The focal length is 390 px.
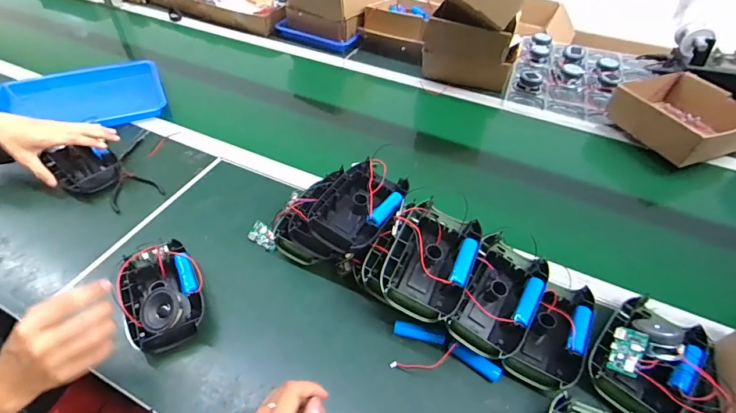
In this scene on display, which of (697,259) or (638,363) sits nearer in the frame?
(638,363)

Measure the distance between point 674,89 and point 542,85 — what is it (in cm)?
27.6

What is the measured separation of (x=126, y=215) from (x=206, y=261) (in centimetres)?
19.2

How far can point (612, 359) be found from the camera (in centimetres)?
46.3

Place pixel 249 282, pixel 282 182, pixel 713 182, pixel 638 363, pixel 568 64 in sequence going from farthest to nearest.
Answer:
1. pixel 568 64
2. pixel 713 182
3. pixel 282 182
4. pixel 249 282
5. pixel 638 363

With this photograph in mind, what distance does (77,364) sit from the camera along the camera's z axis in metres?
0.388

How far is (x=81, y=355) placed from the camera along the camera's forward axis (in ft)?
1.273

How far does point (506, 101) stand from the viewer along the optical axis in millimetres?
913

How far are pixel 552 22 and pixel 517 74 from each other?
1164mm

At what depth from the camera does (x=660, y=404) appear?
1.417ft

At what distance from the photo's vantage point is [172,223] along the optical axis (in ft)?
2.061

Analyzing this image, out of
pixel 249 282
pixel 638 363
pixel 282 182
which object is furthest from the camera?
pixel 282 182

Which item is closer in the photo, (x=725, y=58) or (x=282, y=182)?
(x=282, y=182)

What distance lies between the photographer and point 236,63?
4.165 ft

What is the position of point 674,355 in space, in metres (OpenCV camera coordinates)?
(0.352, 0.173, 0.456)

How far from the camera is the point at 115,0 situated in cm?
127.2

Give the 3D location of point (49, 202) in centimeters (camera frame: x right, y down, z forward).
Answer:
(-55.3, -0.7, 65.3)

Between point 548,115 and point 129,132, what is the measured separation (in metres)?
0.899

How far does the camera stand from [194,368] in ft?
1.562

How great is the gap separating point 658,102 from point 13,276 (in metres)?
1.288

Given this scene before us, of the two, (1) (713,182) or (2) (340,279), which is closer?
(2) (340,279)

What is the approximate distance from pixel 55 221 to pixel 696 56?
4.407 feet

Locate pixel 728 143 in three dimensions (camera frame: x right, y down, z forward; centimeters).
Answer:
(63.6, -11.0, 72.2)
